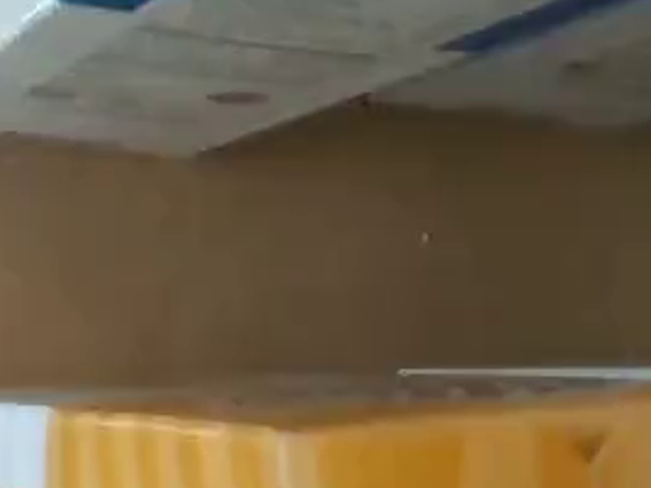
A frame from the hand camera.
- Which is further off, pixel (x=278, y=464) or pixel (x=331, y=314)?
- Pixel (x=331, y=314).
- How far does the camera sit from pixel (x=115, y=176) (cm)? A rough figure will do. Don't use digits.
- Thirty-five centimetres.
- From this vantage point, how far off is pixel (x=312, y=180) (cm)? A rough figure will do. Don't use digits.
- Thirty-seven centimetres.
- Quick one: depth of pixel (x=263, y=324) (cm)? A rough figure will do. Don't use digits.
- Thirty-six centimetres.
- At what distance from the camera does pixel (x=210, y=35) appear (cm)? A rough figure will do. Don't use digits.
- Twenty-three centimetres.
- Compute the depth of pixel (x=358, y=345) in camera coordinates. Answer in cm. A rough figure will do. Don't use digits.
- Thirty-eight centimetres.
